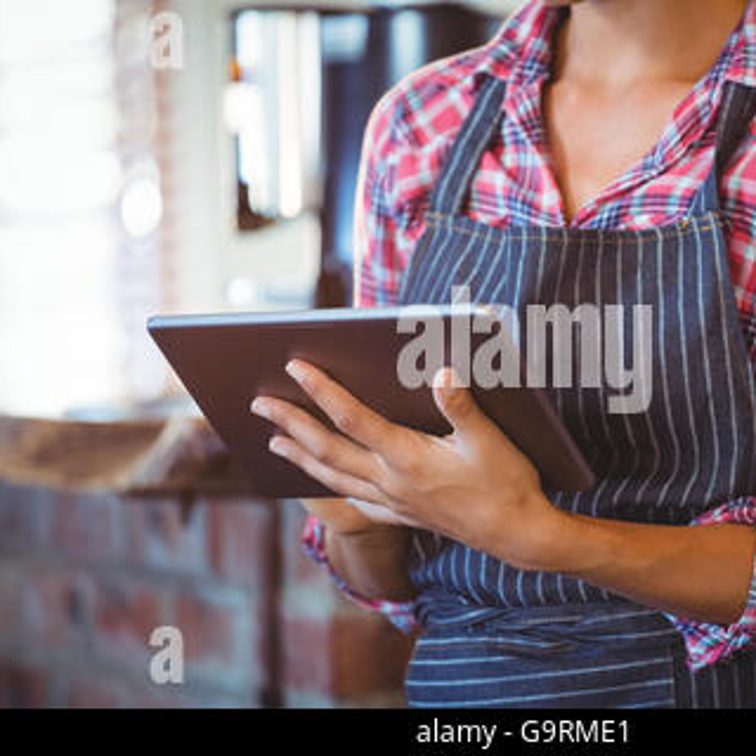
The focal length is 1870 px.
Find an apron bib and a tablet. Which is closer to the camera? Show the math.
Apron bib: at (622, 452), depth ≈ 128.0 cm
Tablet: at (357, 367), depth ≈ 113.4 cm
Depths: 113.4 < 128.0
Closer: tablet
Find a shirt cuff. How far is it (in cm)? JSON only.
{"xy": [369, 603], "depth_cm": 139.4}
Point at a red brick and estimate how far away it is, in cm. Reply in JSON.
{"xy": [346, 655], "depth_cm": 161.0}
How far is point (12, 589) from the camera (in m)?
1.941
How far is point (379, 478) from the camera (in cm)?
117.5
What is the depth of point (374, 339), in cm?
110.8
